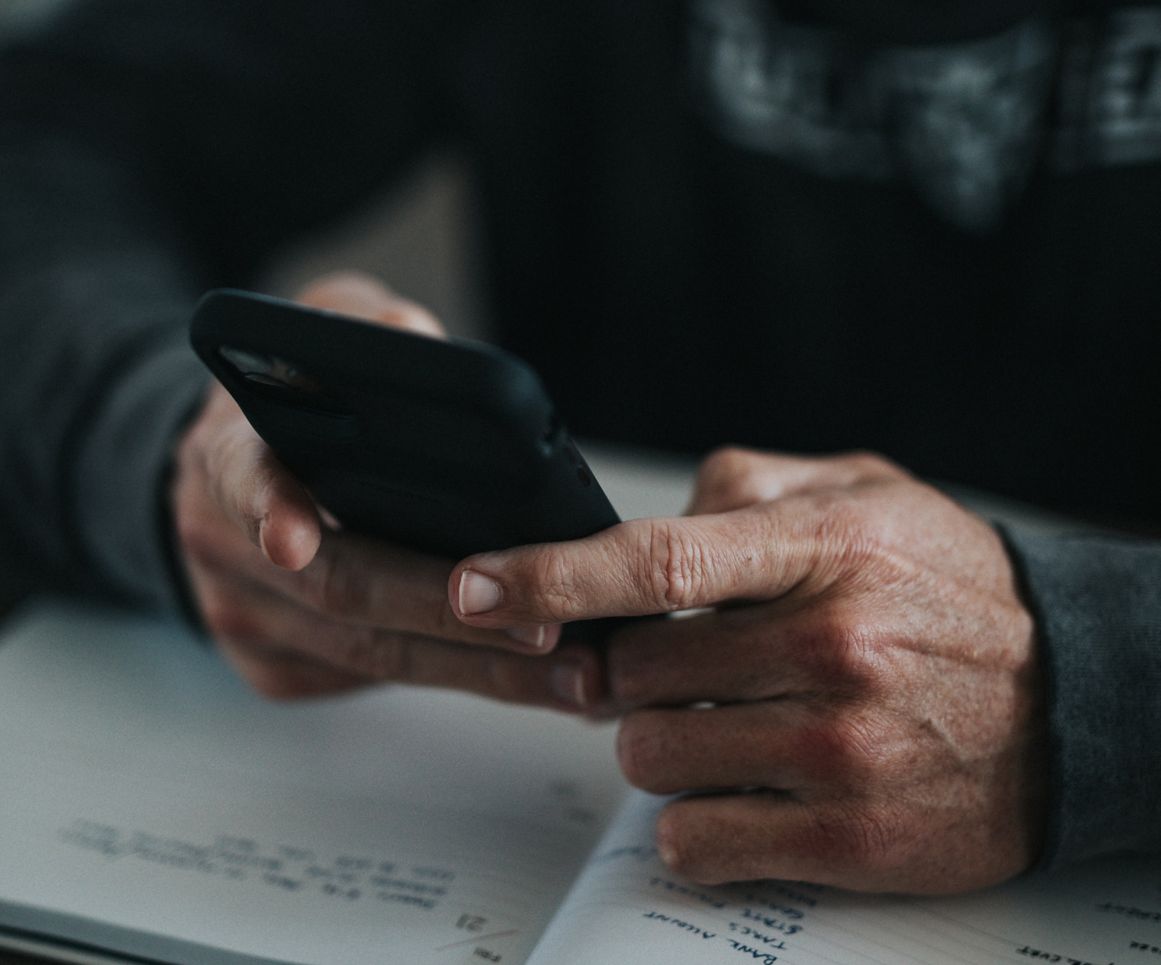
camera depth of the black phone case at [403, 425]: 0.325 meters
